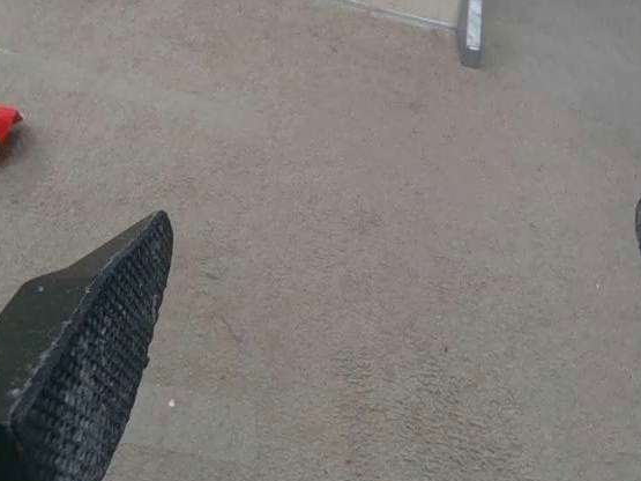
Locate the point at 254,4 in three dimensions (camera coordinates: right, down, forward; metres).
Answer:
(-0.126, -0.344, 1.090)

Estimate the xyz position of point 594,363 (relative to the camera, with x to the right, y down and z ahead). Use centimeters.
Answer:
(28.8, 9.7, 57.6)

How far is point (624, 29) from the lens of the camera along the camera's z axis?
4.512 ft

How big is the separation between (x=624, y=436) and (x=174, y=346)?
1.403 ft

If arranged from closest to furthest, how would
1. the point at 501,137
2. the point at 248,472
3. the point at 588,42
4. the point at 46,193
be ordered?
the point at 248,472 < the point at 46,193 < the point at 501,137 < the point at 588,42

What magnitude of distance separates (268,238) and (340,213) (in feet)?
0.336

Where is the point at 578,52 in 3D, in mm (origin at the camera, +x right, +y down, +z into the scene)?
(575, -314, 1206)

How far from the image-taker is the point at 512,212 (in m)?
0.754

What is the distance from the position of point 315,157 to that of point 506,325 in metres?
0.314

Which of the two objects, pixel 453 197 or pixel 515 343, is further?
pixel 453 197

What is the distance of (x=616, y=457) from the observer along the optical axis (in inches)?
19.91

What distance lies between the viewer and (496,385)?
54.1cm

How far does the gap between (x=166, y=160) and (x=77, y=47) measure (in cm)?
28.3

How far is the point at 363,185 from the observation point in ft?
2.457

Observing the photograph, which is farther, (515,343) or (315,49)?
(315,49)

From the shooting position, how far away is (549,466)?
490mm

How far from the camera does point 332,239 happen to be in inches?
26.16

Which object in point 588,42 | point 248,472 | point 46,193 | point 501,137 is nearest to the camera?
point 248,472

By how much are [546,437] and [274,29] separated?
732mm

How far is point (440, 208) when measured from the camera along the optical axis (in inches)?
28.99

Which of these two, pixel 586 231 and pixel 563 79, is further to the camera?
pixel 563 79

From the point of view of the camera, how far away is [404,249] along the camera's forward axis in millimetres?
669

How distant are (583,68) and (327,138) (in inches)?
26.11
